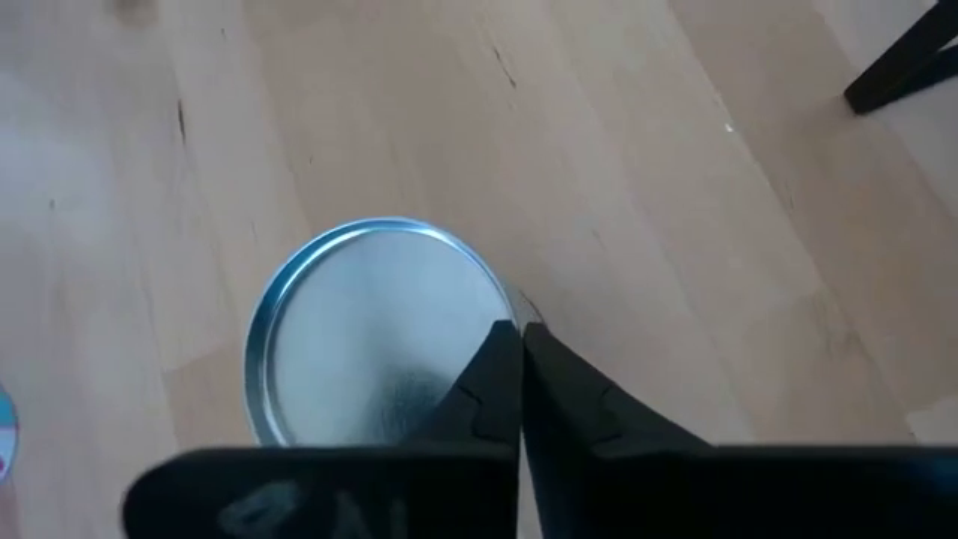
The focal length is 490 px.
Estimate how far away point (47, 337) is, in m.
0.25
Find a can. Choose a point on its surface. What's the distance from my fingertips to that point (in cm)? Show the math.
Where the fingertips would meet: pixel (523, 349), depth ≈ 10.9 cm
Can: pixel (383, 301), depth ≈ 12.0 cm
Ahead = object depth - fingertip depth = 12.0 - 10.9 = 1.1 cm
Right of the fingertips ≈ -3.3 cm
Down from the fingertips ≈ -1.0 cm
Total distance = sqrt(ahead^2 + right^2 + down^2) = sqrt(1.1^2 + (-3.3)^2 + (-1.0)^2) = 3.6 cm
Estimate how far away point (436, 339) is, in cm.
11.7
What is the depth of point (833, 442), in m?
0.17
